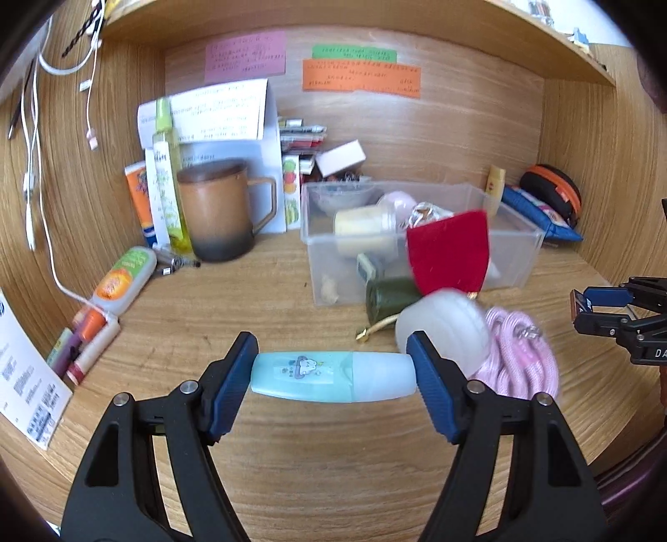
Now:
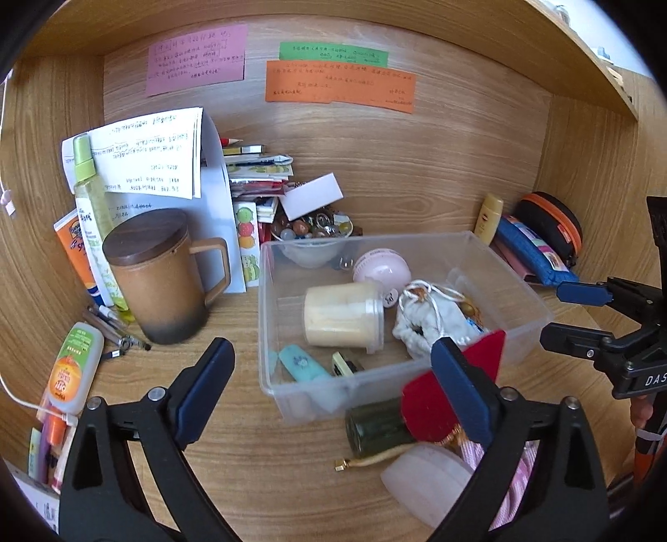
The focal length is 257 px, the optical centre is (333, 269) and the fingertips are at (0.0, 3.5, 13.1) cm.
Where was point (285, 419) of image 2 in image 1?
[315, 301]
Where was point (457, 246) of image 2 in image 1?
[461, 197]
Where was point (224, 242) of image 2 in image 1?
[274, 180]
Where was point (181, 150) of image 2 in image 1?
[250, 106]
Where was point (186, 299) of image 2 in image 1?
[239, 221]
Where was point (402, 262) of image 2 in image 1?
[414, 200]
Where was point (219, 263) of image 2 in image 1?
[268, 198]
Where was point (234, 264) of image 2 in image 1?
[278, 205]
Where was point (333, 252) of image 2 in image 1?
[359, 201]
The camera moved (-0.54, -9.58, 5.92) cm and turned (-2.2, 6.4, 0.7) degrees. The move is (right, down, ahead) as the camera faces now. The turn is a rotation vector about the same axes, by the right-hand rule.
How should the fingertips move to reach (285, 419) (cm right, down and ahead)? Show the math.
In image 1: (315, 301)
Lens distortion: too large to triangulate
Depth ≈ 16.9 cm
Right of the camera ≈ -3.6 cm
Down from the camera ≈ 11.4 cm
From the fingertips = (right, down, depth) - fingertips = (-3.6, 11.4, 16.9) - (0.0, 3.5, 13.1) = (-3.6, 7.9, 3.8) cm
Between the fingers? no
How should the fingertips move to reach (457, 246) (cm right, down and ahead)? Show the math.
In image 1: (461, 197)
Lens distortion: too large to triangulate
Depth ≈ 30.1 cm
Right of the camera ≈ 16.0 cm
Down from the camera ≈ -3.0 cm
From the fingertips = (right, down, depth) - fingertips = (16.0, -3.0, 30.1) - (0.0, 3.5, 13.1) = (16.0, -6.5, 17.0) cm
Between the fingers? no
